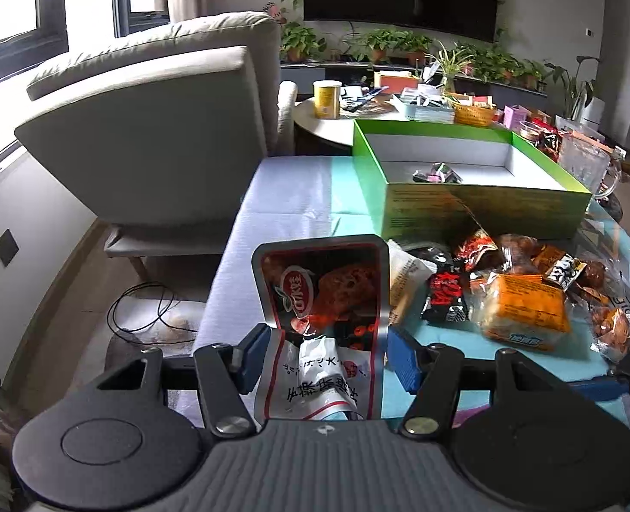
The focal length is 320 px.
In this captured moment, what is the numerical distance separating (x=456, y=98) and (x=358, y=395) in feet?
3.93

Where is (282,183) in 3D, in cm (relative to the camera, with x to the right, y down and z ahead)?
(-4.3, -9.7, 42.3)

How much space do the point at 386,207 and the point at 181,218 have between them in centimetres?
69.9

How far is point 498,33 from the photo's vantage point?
1.96 meters

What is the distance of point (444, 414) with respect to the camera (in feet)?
0.20

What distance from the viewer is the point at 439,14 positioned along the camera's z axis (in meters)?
1.91

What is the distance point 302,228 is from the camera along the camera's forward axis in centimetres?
34.3

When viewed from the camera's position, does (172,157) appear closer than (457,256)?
No

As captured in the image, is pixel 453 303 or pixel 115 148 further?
pixel 115 148

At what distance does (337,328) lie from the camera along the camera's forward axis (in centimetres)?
15.5

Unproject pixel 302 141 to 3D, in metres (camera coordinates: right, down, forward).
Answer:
(-0.038, -0.342, 0.927)

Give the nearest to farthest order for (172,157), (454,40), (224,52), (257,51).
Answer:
1. (224,52)
2. (257,51)
3. (172,157)
4. (454,40)

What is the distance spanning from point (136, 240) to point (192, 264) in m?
0.22

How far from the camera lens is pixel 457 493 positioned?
4.0cm

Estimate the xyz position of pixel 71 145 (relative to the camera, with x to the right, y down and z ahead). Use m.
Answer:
(-0.523, -0.235, 0.515)

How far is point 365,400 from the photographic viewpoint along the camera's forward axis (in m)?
0.13

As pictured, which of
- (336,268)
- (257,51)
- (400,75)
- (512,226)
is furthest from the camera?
(400,75)

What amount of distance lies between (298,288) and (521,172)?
1.502ft

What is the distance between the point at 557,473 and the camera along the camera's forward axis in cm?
3.6

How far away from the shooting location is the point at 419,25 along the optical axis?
199.6cm

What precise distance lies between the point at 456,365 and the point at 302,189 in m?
0.35

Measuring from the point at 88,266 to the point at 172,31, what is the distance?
99.0cm

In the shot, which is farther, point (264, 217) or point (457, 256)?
point (264, 217)
